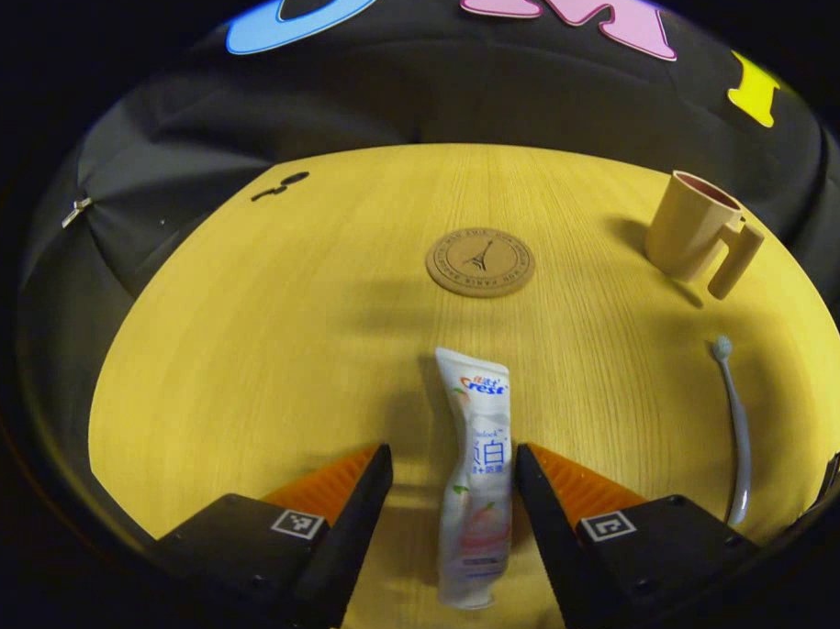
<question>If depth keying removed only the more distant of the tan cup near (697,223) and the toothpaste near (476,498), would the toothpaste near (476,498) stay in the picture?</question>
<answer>Yes</answer>
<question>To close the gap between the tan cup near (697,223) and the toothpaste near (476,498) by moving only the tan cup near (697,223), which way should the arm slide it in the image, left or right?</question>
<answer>Left</answer>
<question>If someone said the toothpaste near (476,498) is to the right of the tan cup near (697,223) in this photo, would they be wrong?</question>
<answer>Yes</answer>
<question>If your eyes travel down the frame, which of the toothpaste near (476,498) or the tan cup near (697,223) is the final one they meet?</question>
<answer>The toothpaste</answer>
